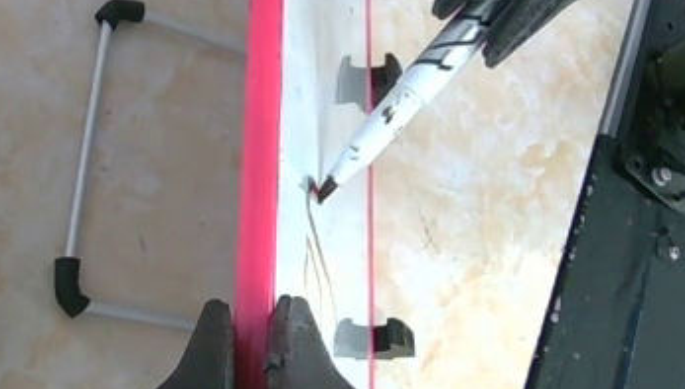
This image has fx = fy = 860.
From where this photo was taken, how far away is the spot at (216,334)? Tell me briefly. The depth of the spot at (216,334) is 125 mm.
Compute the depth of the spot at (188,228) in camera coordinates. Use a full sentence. The distance from the camera to the spot at (188,228) comes out to 401 mm.
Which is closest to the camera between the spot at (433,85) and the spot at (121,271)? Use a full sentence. Out of the spot at (433,85) and the spot at (121,271), closest to the camera is the spot at (433,85).
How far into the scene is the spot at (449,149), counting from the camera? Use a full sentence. Looking through the camera, the spot at (449,149) is about 516 mm away.
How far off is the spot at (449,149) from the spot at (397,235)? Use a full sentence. As the crow flies, the spot at (397,235) to the spot at (449,149) is 73 mm.
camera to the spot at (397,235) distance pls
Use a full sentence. The spot at (397,235) lies at roughly 474 mm from the camera.
